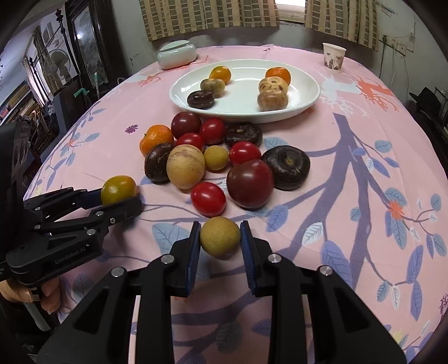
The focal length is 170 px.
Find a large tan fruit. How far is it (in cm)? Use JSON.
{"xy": [185, 167], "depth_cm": 14.7}
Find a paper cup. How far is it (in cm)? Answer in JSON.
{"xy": [333, 56], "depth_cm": 30.0}
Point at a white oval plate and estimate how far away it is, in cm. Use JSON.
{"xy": [305, 95], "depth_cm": 23.5}
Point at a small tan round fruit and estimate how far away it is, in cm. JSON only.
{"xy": [220, 236], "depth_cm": 10.9}
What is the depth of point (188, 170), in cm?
14.8
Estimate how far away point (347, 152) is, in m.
0.17
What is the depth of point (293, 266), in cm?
6.9
